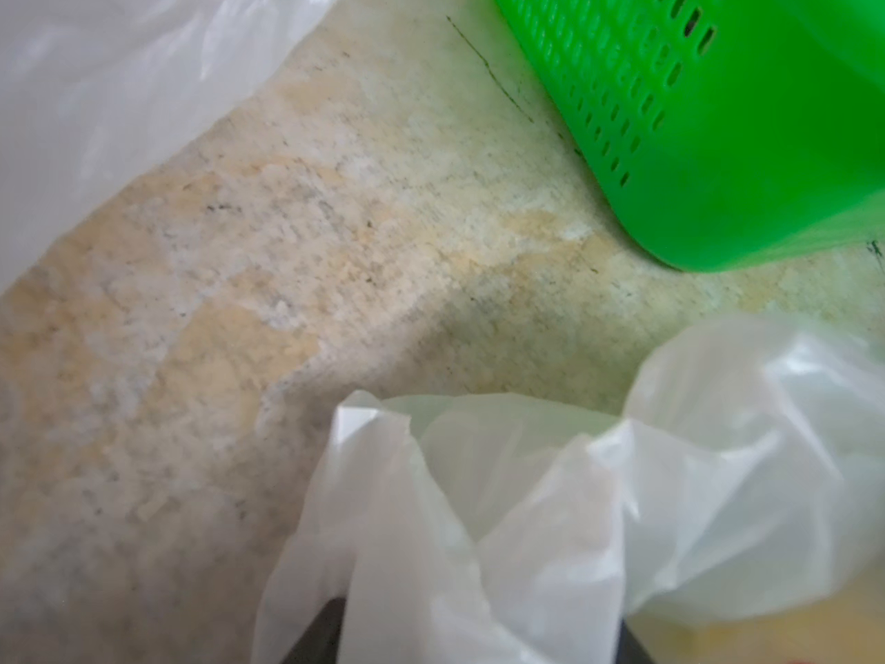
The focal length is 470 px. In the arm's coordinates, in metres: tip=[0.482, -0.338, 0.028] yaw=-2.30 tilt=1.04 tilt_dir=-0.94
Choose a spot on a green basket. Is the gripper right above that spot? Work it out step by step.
Green basket: pixel (780, 117)
Going straight down, the gripper lands at: (442, 625)
Offset right in the picture ≈ 0.066 m
Offset up in the picture ≈ 0.106 m
Picture right, in the arm's axes = (cos(yaw), sin(yaw)) = (cos(-2.30), sin(-2.30)) = (-0.666, -0.746)
Picture up, in the arm's axes = (-sin(yaw), cos(yaw)) = (0.746, -0.666)
Move = offset right × picture right + offset up × picture up = 0.066 × (-0.666, -0.746) + 0.106 × (0.746, -0.666) = (0.035, -0.120) m
Goal = tip + move = (0.482, -0.338) + (0.035, -0.120) = (0.517, -0.458) m
Length of the move = √(0.035² + (-0.120)²) = 0.125 m
Lined up (within 0.02 m)? 0.125 ≥ 0.02, so no
